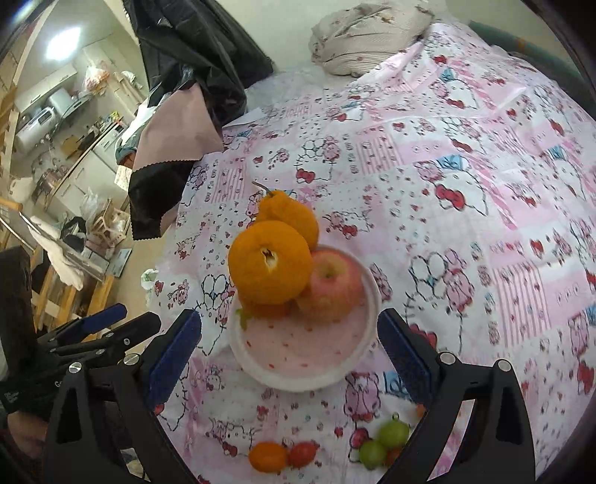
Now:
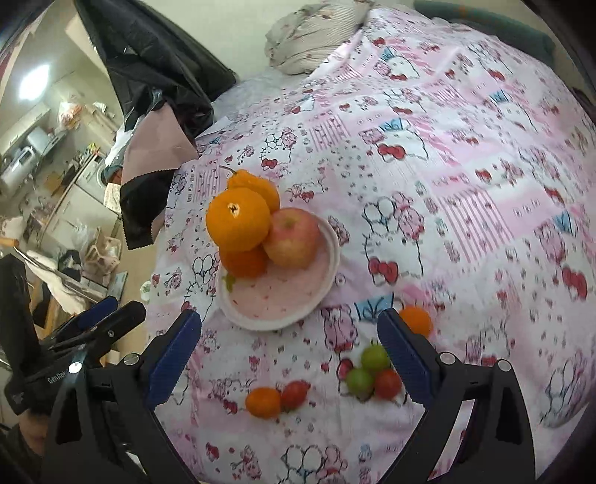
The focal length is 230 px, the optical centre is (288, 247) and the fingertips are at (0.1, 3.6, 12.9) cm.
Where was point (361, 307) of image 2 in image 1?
[389, 377]
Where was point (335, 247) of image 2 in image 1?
[376, 307]
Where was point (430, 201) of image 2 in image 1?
[483, 271]
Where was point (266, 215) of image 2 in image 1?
[306, 266]
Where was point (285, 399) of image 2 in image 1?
[291, 458]
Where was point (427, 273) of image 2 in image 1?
[464, 351]
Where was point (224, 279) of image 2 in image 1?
[238, 313]
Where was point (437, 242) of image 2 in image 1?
[482, 320]
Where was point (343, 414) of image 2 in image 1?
[348, 478]
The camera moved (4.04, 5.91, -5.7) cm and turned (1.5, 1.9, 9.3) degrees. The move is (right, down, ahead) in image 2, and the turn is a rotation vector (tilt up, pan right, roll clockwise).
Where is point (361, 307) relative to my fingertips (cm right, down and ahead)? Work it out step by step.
In image 1: (389, 377)
Lens distortion: too large to triangulate
Depth by eye ≈ 26.8 cm
Right of the camera ≈ 9.0 cm
Down from the camera ≈ 7.4 cm
From the fingertips = (right, down, depth) − fingertips = (9.0, 7.4, 26.8) − (0.1, 3.6, 12.9) = (8.9, 3.8, 13.9) cm
Between the fingers? no
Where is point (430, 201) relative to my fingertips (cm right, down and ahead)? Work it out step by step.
In image 1: (483, 271)
Lens distortion: too large to triangulate
Depth by eye ≈ 27.4 cm
Right of the camera ≈ 19.8 cm
Down from the camera ≈ -6.4 cm
From the fingertips = (right, down, depth) − fingertips = (19.8, -6.4, 27.4) − (0.1, 3.6, 12.9) = (19.7, -10.0, 14.5) cm
Between the fingers? no
